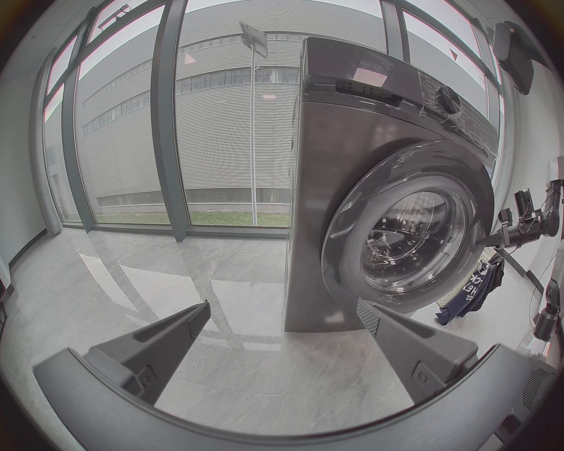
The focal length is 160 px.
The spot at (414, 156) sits 20.8 centimeters from the camera.
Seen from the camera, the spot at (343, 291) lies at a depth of 35.8 centimeters.
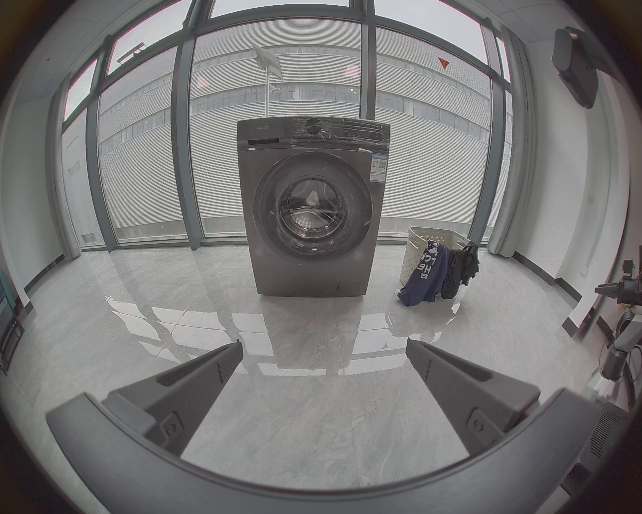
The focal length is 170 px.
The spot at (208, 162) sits 119.3 centimeters from the camera.
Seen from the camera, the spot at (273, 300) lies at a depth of 90.4 centimeters.
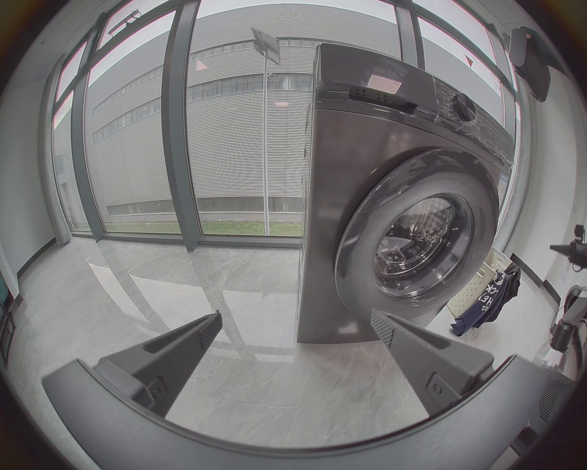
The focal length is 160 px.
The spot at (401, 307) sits 38.5 centimeters from the camera.
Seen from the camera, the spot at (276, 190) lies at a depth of 102.0 centimeters.
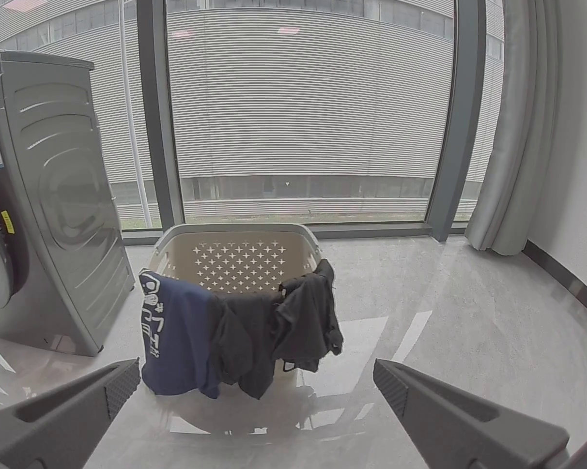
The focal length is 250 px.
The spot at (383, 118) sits 119.1 centimeters from the camera.
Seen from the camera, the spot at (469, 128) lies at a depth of 111.8 centimeters.
